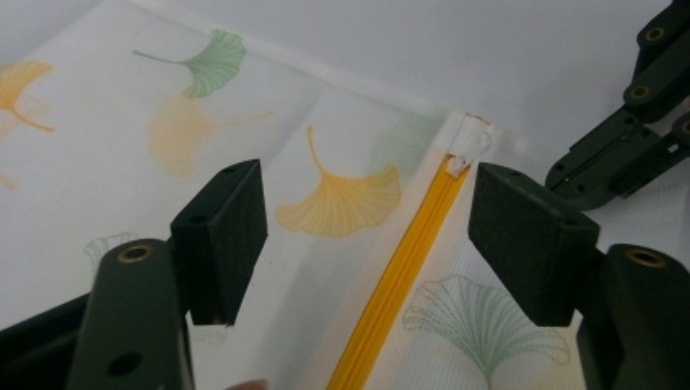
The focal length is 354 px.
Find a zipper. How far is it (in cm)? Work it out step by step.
Pixel: (399, 275)
Edge pixels: (397, 249), (422, 263)
Apparent size = √((422 − 397)² + (263 − 249)²) = 29 px
Real size ≈ 1.1 cm
Distance from the camera = focal length × real size ÷ apparent size = 354 × 1.1 ÷ 29 = 13.4 cm
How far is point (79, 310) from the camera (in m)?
0.06
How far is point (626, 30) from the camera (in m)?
0.22
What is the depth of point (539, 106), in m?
0.18
